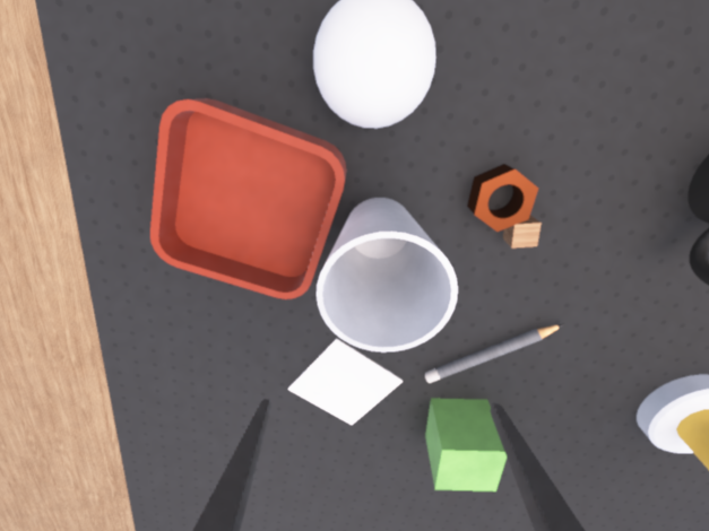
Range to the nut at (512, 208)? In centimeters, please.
about 25.2 centimetres
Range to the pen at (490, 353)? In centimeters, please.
about 31.6 centimetres
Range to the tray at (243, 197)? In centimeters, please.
about 26.2 centimetres
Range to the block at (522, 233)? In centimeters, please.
about 25.3 centimetres
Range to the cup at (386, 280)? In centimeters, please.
about 25.5 centimetres
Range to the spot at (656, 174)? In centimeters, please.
about 25.0 centimetres
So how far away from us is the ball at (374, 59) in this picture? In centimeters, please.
about 16.5 centimetres
